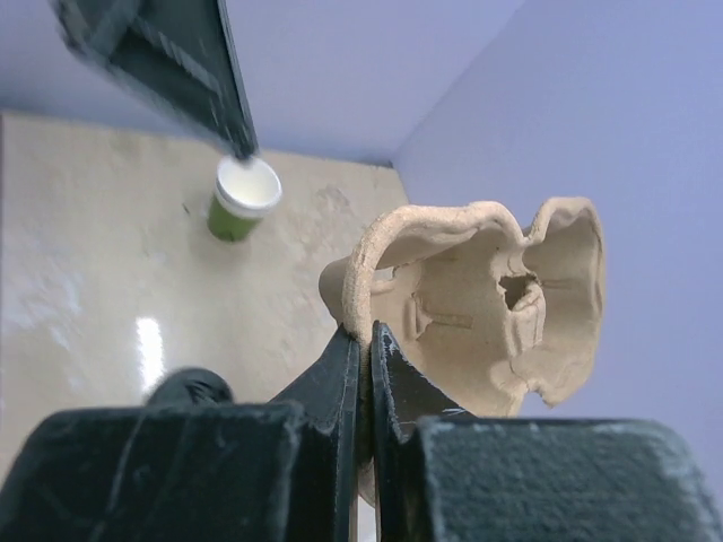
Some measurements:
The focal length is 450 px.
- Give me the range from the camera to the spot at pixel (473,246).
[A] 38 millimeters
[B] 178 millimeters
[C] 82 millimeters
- B
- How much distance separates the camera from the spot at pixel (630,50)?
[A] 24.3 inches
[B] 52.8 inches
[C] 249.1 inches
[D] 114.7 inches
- A
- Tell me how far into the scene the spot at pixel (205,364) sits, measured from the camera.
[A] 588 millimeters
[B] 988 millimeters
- A
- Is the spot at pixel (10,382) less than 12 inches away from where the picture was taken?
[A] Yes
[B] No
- B
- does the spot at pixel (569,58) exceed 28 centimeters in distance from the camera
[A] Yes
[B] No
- A
